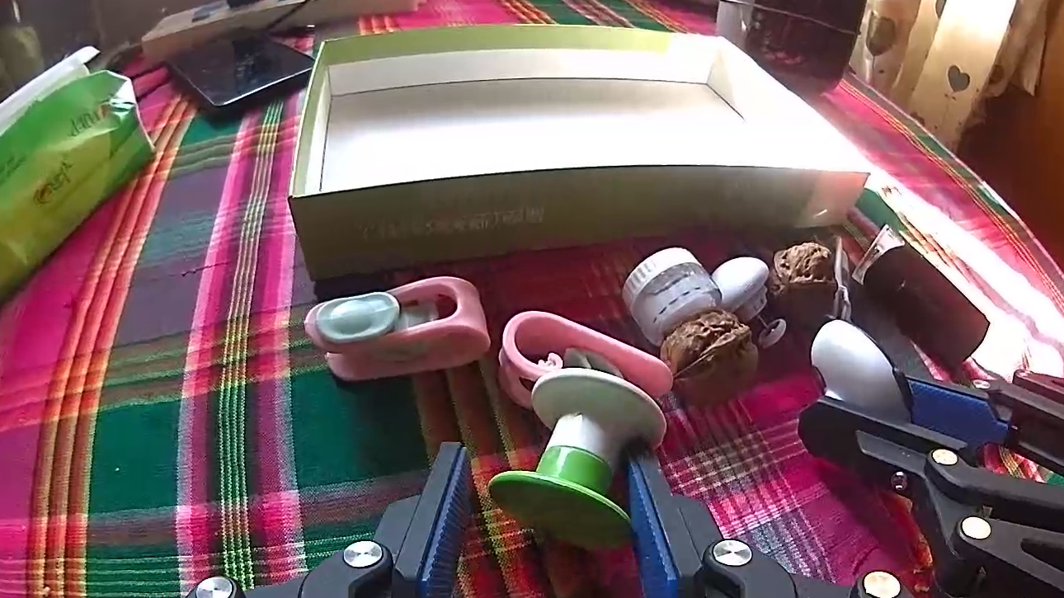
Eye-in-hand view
the plaid cloth distance from lens	4.7 in
the pink clip at [382, 334] range from camera	5.0 in
the pink clip at [382, 334] max extent	1.8 in
